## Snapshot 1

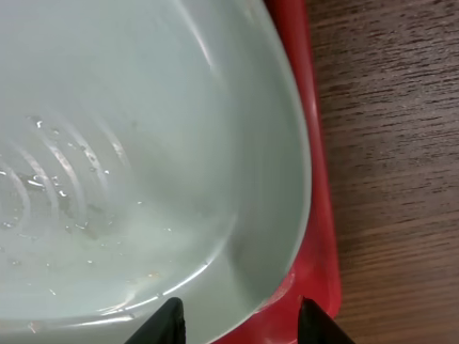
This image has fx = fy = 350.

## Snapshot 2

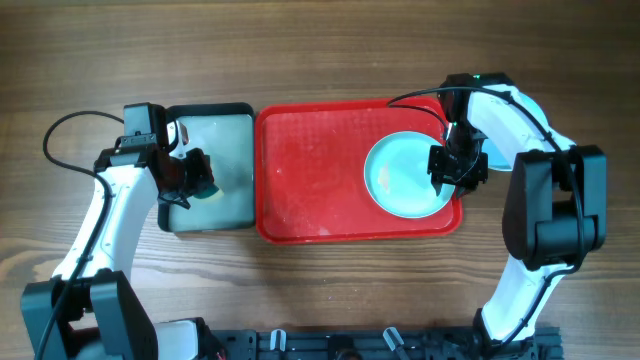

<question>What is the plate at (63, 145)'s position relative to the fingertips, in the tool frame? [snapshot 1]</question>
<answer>left 0.045 metres, up 0.044 metres, forward 0.012 metres</answer>
